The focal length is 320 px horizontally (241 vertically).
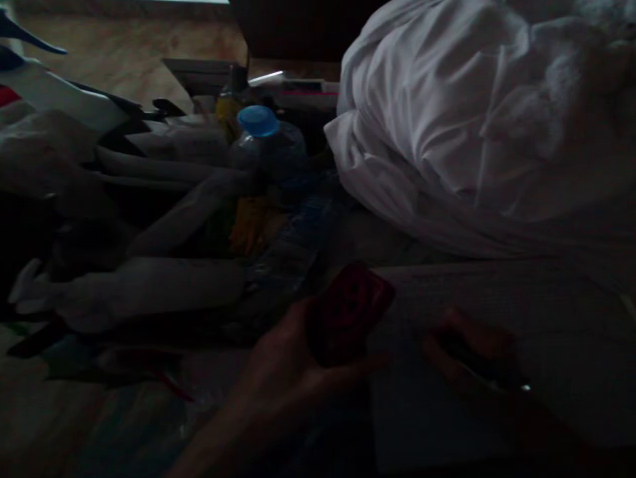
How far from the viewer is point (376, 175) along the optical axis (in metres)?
0.301

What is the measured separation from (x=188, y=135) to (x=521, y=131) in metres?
0.360

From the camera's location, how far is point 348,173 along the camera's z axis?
0.321m

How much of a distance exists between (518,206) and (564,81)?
0.102 meters

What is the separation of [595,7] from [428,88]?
137 millimetres

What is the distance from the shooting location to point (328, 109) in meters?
0.416

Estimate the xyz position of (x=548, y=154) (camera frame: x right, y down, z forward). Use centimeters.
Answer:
(14.2, -6.8, 16.5)

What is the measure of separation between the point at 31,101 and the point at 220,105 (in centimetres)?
19.8

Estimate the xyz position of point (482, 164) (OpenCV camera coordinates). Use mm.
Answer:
(104, -62, 180)

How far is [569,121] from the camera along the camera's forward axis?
0.150 meters

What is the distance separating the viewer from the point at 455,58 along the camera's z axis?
0.174 meters

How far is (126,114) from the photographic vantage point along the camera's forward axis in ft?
1.393

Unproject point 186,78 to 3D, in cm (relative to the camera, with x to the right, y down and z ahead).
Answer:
(-17.2, -28.3, 41.5)

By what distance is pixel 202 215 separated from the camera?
40.2cm

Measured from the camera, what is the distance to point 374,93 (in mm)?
253

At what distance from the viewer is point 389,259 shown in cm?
41.2
